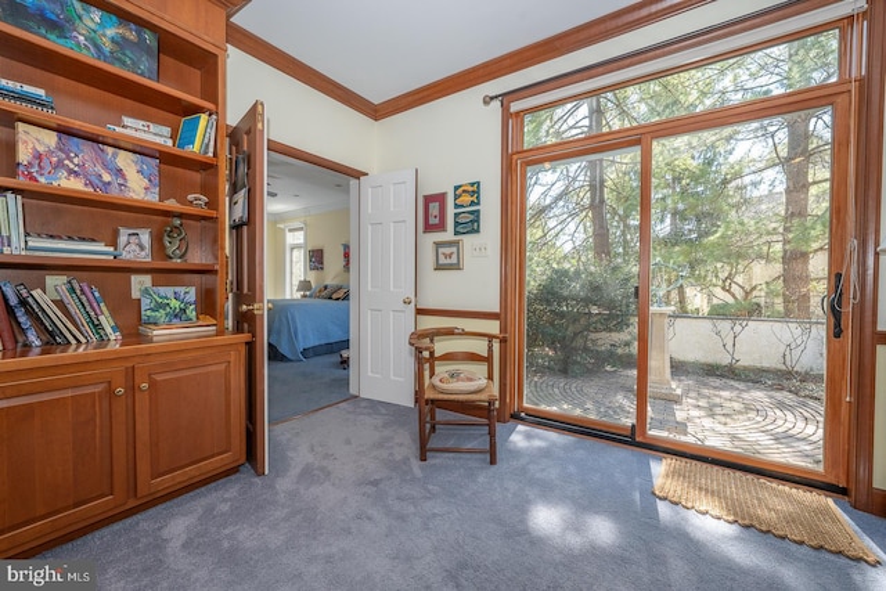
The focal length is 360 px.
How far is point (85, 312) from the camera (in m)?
1.683
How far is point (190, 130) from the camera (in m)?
1.954
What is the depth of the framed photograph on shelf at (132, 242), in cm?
192.7
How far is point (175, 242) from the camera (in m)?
2.030
